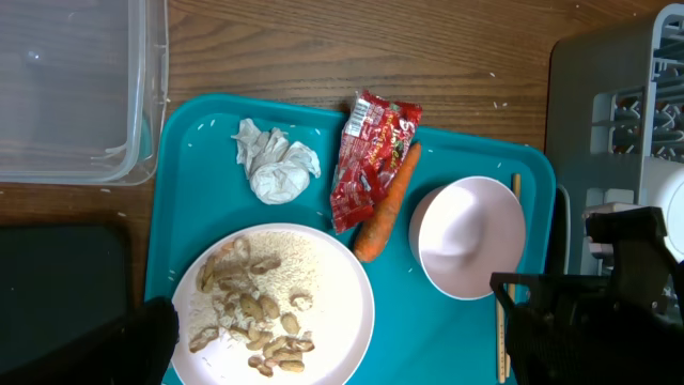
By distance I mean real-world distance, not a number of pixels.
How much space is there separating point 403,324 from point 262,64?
299 mm

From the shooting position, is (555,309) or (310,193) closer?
(555,309)

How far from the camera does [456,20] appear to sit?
0.368 metres

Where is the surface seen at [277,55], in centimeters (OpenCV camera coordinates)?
(-6.1, -12.9, 32.2)

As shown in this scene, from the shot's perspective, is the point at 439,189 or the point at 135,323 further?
the point at 439,189

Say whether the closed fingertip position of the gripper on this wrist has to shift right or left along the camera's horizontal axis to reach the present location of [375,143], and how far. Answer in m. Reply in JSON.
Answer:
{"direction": "right", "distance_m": 0.032}

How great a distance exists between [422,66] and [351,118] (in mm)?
113

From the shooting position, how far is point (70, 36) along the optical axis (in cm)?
27.8

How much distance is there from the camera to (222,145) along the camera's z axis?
0.312 m

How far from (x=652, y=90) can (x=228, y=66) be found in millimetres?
382

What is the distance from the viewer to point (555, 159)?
399 mm

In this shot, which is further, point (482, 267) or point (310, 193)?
point (482, 267)

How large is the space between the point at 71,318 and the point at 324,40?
32.9 centimetres

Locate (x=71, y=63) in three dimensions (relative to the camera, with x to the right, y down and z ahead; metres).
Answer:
(-0.221, -0.106, 0.279)

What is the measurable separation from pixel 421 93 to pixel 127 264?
1.055ft

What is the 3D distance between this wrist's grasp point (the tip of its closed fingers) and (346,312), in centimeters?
26.2

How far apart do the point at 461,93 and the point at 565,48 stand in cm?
13.5

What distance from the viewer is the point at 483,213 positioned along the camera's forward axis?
1.238ft

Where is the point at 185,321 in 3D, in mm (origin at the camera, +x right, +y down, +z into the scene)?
(-139, 113, 306)

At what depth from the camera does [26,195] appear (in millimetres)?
278

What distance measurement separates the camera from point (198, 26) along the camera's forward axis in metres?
0.303

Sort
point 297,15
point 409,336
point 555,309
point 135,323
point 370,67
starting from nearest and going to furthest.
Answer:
point 135,323 < point 555,309 < point 297,15 < point 370,67 < point 409,336

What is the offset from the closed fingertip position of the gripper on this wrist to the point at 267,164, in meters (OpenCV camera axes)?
(-0.062, -0.059, 0.199)

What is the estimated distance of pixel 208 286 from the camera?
305mm

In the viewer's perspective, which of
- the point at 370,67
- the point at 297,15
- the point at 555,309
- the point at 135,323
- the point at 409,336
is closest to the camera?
the point at 135,323

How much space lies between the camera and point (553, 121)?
0.402 metres

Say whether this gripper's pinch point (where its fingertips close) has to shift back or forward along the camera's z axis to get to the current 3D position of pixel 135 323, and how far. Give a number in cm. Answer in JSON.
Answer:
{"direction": "back", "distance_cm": 1.9}
